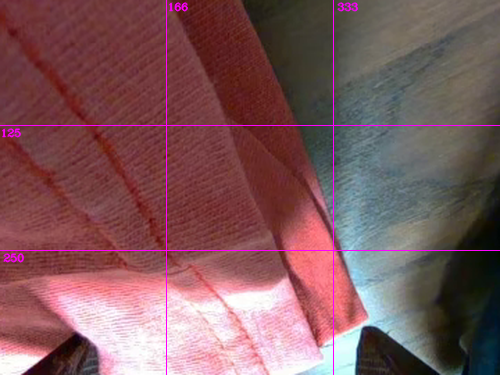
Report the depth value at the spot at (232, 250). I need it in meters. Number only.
0.077
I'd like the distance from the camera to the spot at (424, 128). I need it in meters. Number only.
0.084
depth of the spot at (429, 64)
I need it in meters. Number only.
0.076
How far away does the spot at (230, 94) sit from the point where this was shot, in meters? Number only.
0.066
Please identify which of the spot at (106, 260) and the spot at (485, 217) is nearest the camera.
spot at (106, 260)
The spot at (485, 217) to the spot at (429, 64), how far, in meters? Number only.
0.046
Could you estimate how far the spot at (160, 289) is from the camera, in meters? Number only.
0.082
